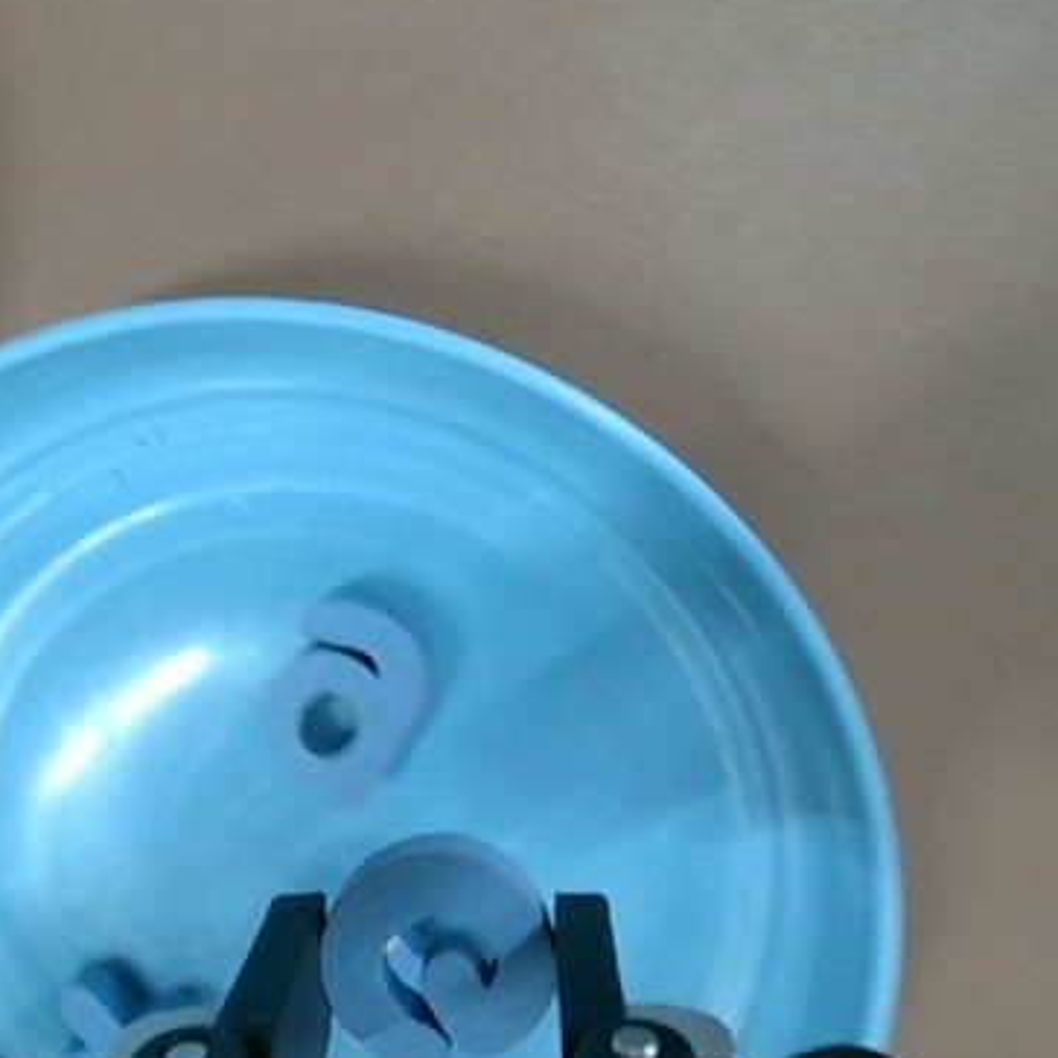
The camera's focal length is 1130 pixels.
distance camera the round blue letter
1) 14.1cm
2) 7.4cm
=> 1
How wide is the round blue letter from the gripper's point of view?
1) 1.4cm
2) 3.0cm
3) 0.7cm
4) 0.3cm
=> 2
